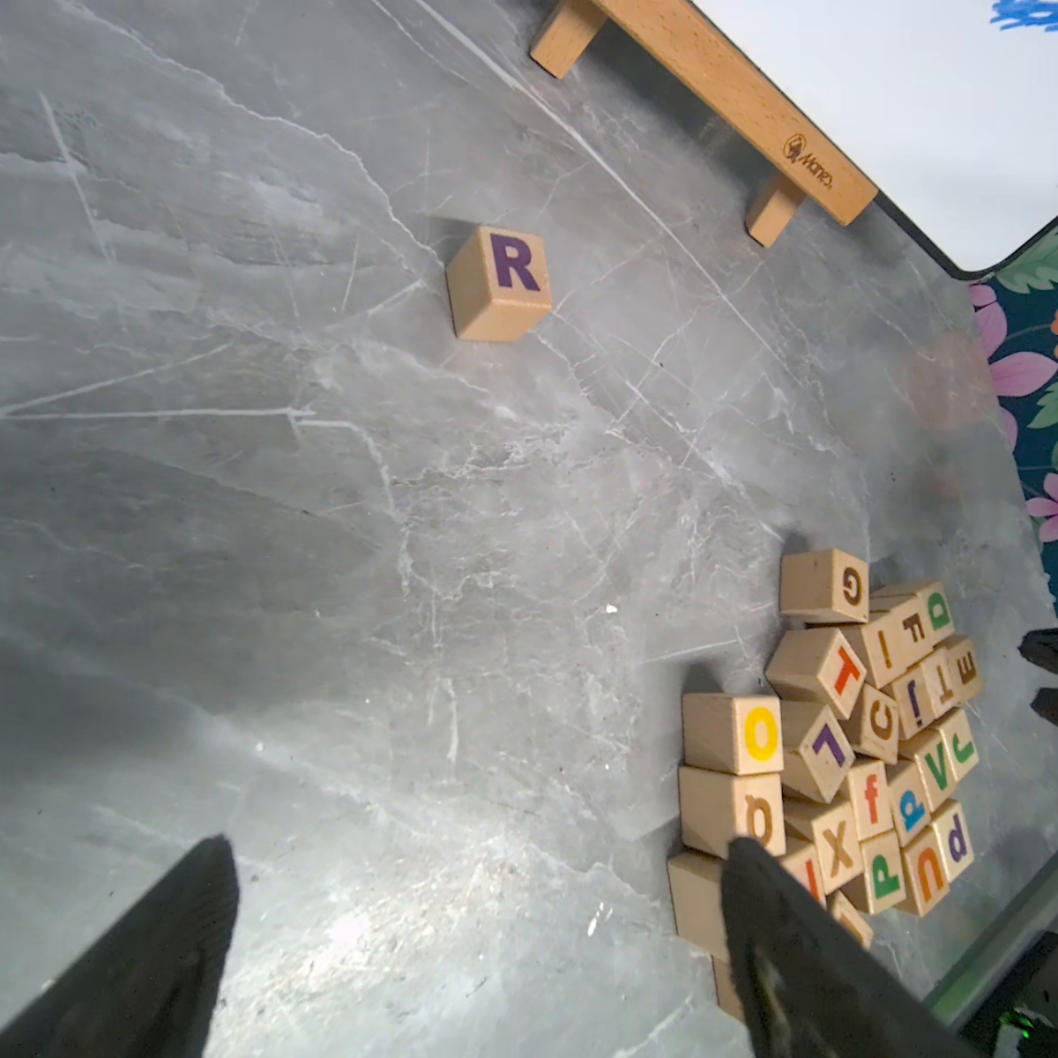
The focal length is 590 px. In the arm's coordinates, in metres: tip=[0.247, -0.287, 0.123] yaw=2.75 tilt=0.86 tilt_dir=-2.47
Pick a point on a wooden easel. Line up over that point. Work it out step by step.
Wooden easel: at (772, 112)
Spot straight below the gripper: (318, 782)
Offset right in the picture ~ 0.184 m
Offset up in the picture ~ 0.283 m
Picture right, in the arm's axes = (cos(yaw), sin(yaw)) = (cos(2.75), sin(2.75)) = (-0.924, 0.382)
Picture up, in the arm's axes = (-sin(yaw), cos(yaw)) = (-0.382, -0.924)
Move = offset right * picture right + offset up * picture up = 0.184 * (-0.924, 0.382) + 0.283 * (-0.382, -0.924) = (-0.278, -0.191) m
Goal = tip + move = (0.247, -0.287) + (-0.278, -0.191) = (-0.031, -0.478) m
Length of the move = sqrt((-0.278)**2 + (-0.191)**2) = 0.337 m
Lined up already (within 0.02 m)? 0.337 >= 0.02, so no
